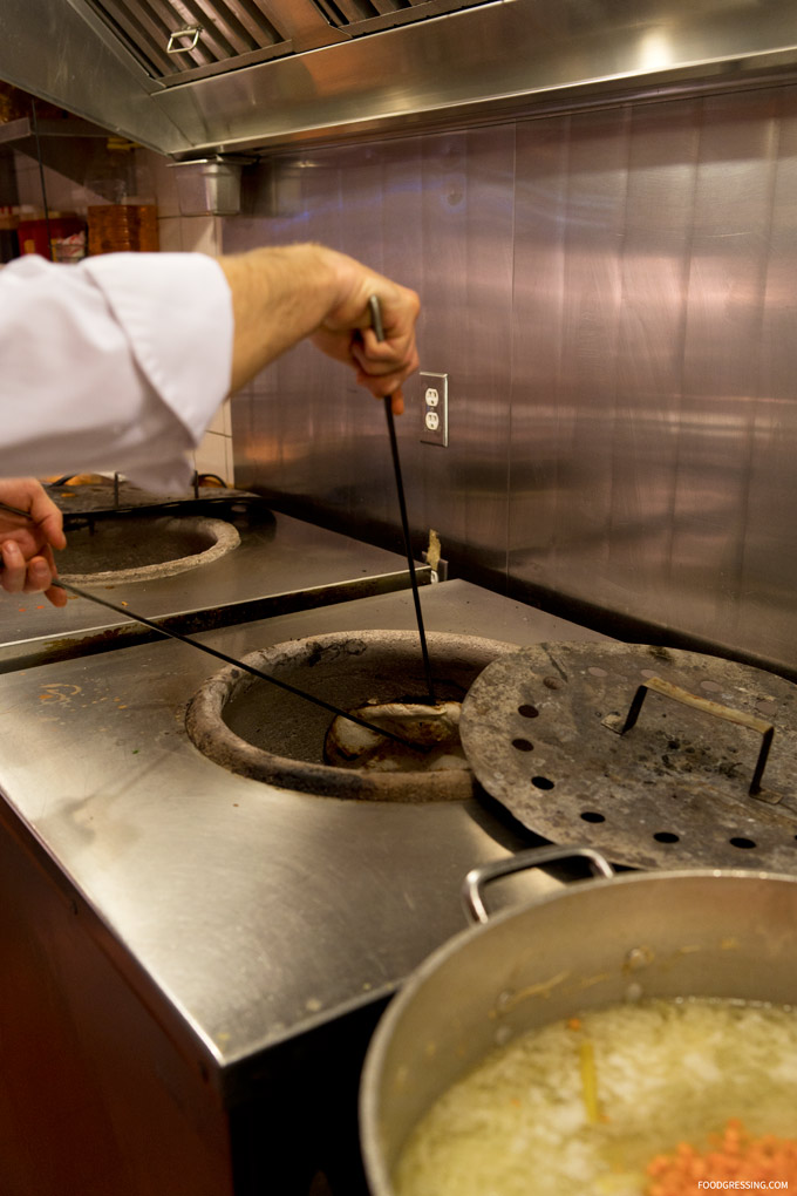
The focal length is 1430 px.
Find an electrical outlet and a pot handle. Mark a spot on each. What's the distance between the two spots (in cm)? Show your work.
Electrical outlet: pixel (434, 409), depth ≈ 236.4 cm
Pot handle: pixel (519, 865), depth ≈ 121.3 cm
Difference in the image plane ≈ 54.2 cm
Depth difference = 236.4 - 121.3 = 115.1 cm
Distance = √(difference in the image plane² + depth difference²) = √(54.2² + 115.1²) = 127.2 cm
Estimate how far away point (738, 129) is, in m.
1.742
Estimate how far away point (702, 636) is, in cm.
194.8
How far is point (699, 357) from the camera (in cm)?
186.9
